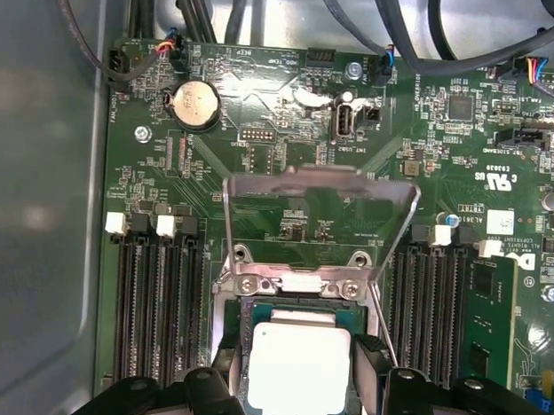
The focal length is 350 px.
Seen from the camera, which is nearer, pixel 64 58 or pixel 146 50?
pixel 64 58

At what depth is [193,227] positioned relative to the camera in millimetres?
147

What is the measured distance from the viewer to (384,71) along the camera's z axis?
153mm

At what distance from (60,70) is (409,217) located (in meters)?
0.16

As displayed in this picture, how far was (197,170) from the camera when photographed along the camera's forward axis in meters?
0.16

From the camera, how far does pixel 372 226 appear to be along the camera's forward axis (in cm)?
16.5

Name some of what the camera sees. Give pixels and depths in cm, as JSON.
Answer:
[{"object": "cpu", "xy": [298, 358], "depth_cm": 14.8}]

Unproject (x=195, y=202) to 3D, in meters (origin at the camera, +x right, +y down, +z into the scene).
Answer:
(-0.037, -0.002, 0.163)

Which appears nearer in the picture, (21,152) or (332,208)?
(21,152)

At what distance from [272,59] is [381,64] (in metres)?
0.05

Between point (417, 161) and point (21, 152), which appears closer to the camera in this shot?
point (21, 152)

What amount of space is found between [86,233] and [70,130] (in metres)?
0.04

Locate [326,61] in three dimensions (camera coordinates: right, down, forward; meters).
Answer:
(0.023, -0.068, 0.163)

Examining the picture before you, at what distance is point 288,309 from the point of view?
156mm

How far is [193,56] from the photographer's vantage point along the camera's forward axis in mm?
164

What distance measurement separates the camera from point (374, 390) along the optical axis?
0.11 m

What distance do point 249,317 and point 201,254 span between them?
36mm

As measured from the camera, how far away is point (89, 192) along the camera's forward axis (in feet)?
0.51
